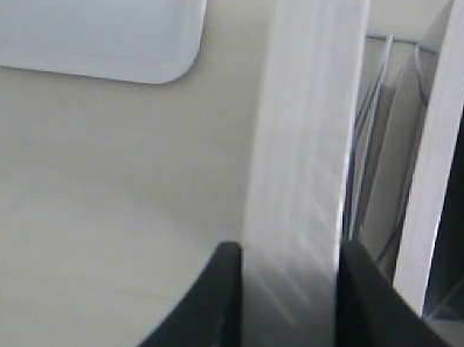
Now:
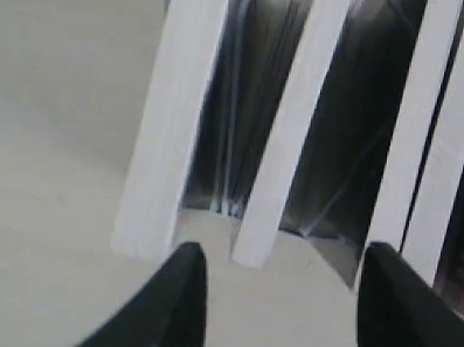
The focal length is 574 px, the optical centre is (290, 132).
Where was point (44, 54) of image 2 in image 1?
[162, 164]
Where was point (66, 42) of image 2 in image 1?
[179, 151]
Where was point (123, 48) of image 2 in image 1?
[229, 151]
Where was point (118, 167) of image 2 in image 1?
hidden
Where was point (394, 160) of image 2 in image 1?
out of view
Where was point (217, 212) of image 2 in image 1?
hidden
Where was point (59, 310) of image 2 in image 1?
out of view
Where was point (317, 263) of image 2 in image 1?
out of view
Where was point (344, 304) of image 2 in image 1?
out of view
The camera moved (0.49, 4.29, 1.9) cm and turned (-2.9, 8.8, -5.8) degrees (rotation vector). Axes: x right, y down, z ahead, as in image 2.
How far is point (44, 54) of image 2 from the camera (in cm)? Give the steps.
In image 1: (162, 164)
Lens distortion: small
Corrected for the turn = (162, 164) rotated by (2.9, -8.8, 5.8) degrees = (64, 117)
Shift in y = 117 - 54 = 63 px
Pixels from centre = 117 - 132 = -15 px
Depth = (focal length × move down - pixels from centre × move ahead) / shift = (574 × 4.29 - (-15) × 1.9) / 63 = (2462.46 - (-28.5)) / 63 = 2490.96 / 63 = 39.5 cm
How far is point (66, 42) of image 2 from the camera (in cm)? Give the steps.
In image 1: (179, 151)
Lens distortion: small
Corrected for the turn = (179, 151) rotated by (2.9, -8.8, 5.8) degrees = (84, 106)
Shift in y = 106 - 42 = 64 px
Pixels from centre = 106 - 132 = -26 px
Depth = (focal length × move down - pixels from centre × move ahead) / shift = (574 × 4.29 - (-26) × 1.9) / 64 = (2462.46 - (-49.4)) / 64 = 2511.86 / 64 = 39.2 cm
